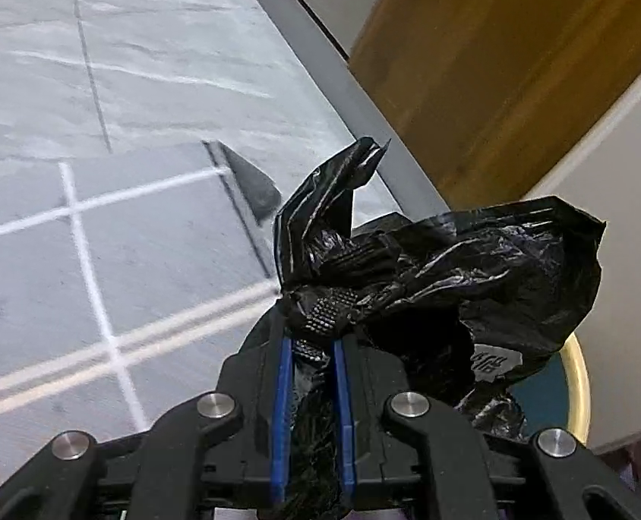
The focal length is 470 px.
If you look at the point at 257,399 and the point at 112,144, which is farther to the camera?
the point at 112,144

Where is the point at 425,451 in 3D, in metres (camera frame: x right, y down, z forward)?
(0.017, 0.031, 0.070)

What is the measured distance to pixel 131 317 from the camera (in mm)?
319

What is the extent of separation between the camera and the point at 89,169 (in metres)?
0.362

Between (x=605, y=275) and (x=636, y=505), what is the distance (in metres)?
0.435

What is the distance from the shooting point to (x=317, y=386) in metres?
0.107

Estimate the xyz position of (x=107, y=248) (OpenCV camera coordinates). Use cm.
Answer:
(-16.5, -0.6, 33.6)

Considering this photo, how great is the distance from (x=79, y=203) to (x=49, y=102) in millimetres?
449

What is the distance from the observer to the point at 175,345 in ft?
1.055

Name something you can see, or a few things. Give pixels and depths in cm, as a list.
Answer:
- crumpled black plastic bag (440, 294): 11.1 cm

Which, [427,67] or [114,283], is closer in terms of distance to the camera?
[114,283]

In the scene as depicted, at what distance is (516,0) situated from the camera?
50.0cm

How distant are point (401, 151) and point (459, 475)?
74.0 centimetres

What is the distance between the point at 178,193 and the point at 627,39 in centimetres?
51.0

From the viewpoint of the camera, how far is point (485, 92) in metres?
0.591

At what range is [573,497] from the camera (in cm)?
5.6

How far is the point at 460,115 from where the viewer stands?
63.8 cm

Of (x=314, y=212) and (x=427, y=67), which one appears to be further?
(x=427, y=67)
